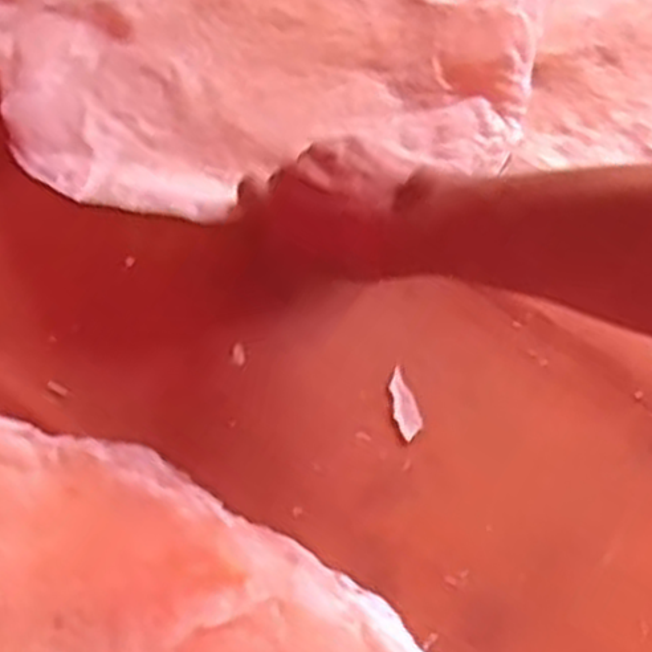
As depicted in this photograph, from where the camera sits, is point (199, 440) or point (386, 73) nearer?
point (199, 440)

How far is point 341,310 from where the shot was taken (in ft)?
2.031

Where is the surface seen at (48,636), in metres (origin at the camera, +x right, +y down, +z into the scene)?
(-0.129, 0.144, 0.496)

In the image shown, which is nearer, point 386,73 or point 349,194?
point 349,194

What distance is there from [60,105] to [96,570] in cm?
29.9

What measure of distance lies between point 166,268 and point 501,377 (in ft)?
0.677

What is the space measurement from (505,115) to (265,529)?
1.045 ft

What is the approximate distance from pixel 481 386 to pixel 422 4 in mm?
279

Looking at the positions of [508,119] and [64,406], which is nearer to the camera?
[64,406]

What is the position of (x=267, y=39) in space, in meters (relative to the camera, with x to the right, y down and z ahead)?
(-0.040, -0.193, 0.705)

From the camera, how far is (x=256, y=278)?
624 mm

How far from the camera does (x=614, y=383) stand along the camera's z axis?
61.0 centimetres

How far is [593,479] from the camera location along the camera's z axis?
588mm

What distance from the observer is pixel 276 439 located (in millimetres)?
580

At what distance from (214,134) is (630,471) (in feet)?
1.048

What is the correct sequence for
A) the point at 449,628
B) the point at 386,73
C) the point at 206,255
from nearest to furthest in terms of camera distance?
1. the point at 449,628
2. the point at 206,255
3. the point at 386,73

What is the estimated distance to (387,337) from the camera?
0.611 metres

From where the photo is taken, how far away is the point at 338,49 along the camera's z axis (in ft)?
2.308

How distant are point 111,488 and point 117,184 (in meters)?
0.190

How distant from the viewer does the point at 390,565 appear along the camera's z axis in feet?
1.812

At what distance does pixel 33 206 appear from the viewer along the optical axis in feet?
2.088

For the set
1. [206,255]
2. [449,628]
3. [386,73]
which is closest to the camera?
[449,628]

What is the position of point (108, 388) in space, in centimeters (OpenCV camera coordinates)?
(-12.1, 3.5, 58.7)
